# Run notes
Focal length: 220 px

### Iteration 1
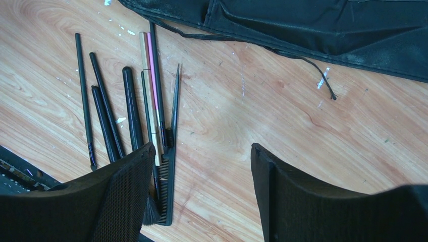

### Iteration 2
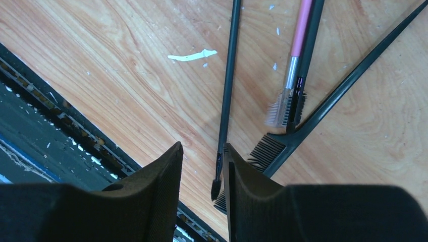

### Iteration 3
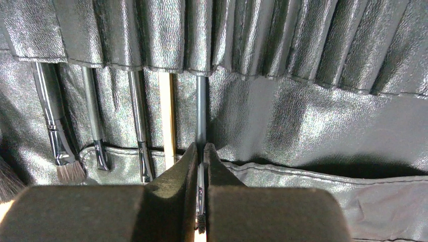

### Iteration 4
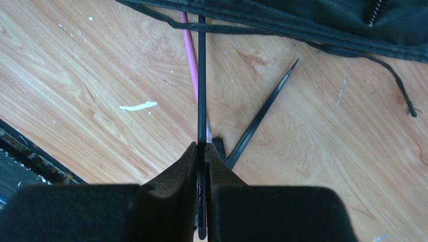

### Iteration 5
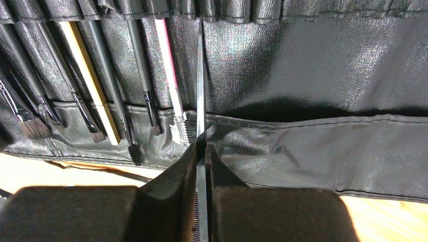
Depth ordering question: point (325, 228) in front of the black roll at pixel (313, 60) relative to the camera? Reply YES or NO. YES
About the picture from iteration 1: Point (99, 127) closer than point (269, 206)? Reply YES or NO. NO
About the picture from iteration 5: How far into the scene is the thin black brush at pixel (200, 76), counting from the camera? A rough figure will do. 13 cm
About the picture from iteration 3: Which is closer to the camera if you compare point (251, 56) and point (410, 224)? point (251, 56)
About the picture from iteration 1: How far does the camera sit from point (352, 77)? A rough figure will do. 24 cm
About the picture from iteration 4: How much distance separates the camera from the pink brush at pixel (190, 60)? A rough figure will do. 16 cm
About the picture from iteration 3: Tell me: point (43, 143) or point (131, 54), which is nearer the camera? point (131, 54)
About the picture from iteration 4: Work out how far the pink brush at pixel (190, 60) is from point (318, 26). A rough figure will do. 9 cm
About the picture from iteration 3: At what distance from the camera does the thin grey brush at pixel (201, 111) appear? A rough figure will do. 13 cm
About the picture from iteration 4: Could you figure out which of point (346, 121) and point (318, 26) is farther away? point (346, 121)
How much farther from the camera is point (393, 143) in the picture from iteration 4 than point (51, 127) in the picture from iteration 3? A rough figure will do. 3 cm
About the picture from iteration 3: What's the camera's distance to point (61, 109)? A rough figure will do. 14 cm
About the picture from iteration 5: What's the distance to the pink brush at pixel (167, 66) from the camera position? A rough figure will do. 13 cm
